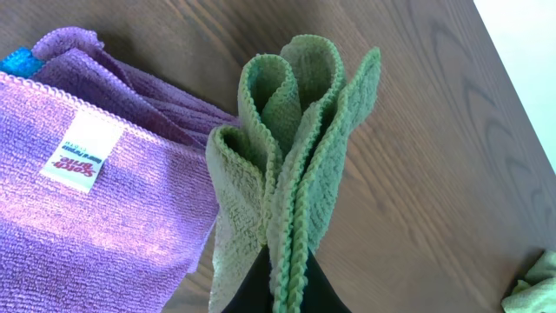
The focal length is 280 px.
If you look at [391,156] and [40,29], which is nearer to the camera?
[40,29]

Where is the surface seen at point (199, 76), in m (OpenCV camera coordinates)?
(-0.071, -0.070, 0.247)

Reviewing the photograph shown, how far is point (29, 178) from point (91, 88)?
0.207 ft

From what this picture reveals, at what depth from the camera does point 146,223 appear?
18.3cm

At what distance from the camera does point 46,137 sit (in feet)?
0.506

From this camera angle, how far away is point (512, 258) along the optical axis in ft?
1.843

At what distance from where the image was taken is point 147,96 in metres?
0.212

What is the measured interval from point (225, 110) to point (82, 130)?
0.121 meters

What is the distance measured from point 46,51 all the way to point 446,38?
18.18 inches

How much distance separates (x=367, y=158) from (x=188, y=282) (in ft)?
0.795

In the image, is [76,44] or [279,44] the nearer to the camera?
[76,44]

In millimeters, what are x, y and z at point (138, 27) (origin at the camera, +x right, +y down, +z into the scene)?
(-112, -103, 221)

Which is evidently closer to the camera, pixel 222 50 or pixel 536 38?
pixel 222 50

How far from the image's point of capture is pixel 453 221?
0.452 metres

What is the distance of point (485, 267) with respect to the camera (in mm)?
512

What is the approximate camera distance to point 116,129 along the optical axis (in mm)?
164

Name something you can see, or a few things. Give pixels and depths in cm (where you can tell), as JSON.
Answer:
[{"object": "green cloth", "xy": [287, 165]}, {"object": "purple cloth", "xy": [96, 200], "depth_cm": 16.9}]

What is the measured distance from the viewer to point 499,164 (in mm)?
507
